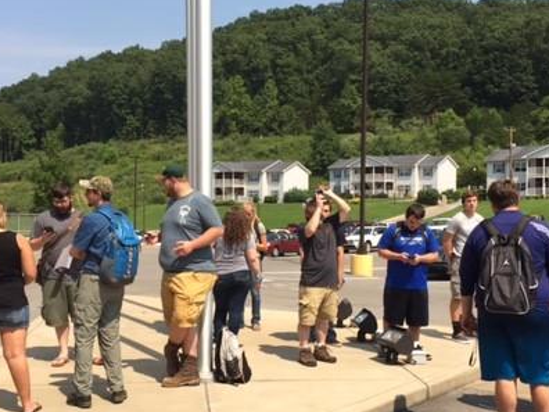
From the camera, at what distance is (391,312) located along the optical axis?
8506 millimetres

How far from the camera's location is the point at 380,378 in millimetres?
7444

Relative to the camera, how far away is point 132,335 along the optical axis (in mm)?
10119

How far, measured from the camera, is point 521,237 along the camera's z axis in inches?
212

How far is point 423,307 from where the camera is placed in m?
8.50

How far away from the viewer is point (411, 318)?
8.47 m

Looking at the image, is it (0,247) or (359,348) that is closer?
(0,247)

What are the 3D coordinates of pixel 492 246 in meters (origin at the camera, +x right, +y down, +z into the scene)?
(1.46, 0.27, 5.39)

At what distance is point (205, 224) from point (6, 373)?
276 cm

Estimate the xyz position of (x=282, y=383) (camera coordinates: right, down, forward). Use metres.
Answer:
(0.07, 1.59, 7.16)

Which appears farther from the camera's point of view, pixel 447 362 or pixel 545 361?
pixel 447 362

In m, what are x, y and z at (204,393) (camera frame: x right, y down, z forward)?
(-0.60, 1.60, 6.79)

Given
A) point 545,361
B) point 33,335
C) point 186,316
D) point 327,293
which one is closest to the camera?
point 545,361

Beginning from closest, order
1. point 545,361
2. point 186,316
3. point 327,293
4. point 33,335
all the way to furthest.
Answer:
point 545,361 → point 186,316 → point 327,293 → point 33,335

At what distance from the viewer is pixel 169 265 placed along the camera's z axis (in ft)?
22.1

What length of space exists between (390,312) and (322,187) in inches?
60.7

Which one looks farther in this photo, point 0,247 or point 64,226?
point 64,226

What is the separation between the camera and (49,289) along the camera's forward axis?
7.79 metres

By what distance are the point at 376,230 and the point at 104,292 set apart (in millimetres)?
36201

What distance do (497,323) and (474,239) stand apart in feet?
1.95

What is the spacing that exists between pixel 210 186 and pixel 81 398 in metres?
2.34

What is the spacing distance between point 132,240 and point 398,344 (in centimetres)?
305

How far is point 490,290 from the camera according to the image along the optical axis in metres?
5.31
